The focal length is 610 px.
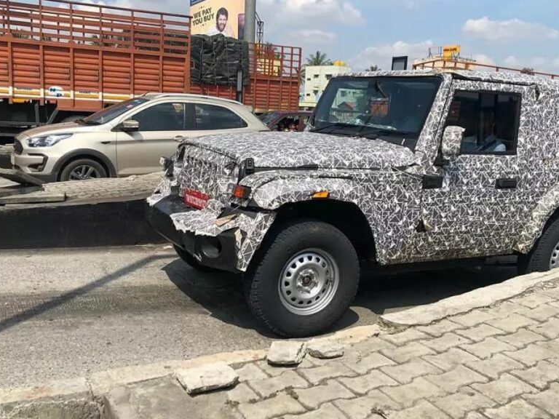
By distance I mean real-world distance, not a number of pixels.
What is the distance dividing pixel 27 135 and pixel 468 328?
7621mm

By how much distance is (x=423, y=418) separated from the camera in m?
2.96

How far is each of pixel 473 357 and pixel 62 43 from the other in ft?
44.9

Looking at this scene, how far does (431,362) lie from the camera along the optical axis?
359cm

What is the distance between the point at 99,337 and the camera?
4514 millimetres

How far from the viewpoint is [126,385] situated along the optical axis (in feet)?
10.6

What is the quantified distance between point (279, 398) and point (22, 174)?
20.2ft

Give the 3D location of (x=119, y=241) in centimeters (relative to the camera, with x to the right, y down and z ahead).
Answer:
(-191, 39, 738)

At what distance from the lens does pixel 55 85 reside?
14847 mm

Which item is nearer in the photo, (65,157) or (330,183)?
(330,183)

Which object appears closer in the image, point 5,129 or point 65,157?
point 65,157

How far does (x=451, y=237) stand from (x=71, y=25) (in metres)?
12.7

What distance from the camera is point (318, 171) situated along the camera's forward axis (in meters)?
4.50

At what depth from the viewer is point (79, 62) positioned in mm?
14987

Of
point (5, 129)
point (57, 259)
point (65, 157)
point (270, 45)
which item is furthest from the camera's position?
point (270, 45)

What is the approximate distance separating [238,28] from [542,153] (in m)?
40.1

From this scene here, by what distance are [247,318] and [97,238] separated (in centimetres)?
285

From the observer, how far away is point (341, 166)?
181 inches

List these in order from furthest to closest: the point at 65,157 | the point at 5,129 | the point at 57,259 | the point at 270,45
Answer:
the point at 270,45
the point at 5,129
the point at 65,157
the point at 57,259

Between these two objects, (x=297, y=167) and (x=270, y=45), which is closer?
(x=297, y=167)

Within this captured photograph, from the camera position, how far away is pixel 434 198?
16.5ft

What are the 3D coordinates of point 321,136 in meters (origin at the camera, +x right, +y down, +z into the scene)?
(0.37, -0.65, 5.46)

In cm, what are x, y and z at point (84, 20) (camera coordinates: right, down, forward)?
(-478, -464, 1519)
